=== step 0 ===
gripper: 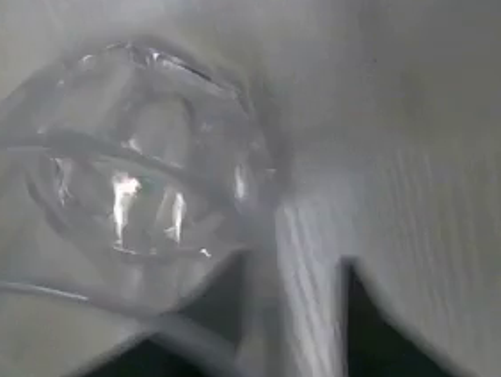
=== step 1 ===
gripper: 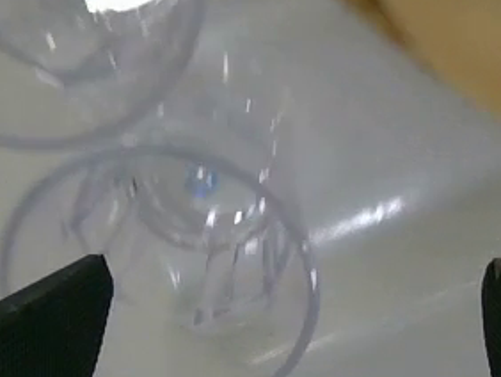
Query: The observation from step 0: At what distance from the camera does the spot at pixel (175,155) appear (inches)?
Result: 7.2
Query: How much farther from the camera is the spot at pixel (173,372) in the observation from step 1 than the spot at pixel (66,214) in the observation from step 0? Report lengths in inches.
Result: 3.9
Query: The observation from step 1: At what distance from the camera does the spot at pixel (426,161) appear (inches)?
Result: 10.1
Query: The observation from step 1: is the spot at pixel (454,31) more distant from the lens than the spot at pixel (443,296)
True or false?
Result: false
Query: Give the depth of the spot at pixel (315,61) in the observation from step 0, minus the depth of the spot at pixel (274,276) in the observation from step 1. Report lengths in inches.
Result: -4.6
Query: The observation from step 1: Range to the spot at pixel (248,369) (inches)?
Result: 11.8
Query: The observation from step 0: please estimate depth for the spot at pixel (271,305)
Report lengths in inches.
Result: 8.0
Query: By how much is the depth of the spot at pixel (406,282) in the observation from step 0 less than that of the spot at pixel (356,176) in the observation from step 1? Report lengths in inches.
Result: 3.0
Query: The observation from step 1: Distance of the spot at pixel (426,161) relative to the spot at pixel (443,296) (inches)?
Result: 2.4
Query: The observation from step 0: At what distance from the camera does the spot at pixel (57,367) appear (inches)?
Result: 9.3
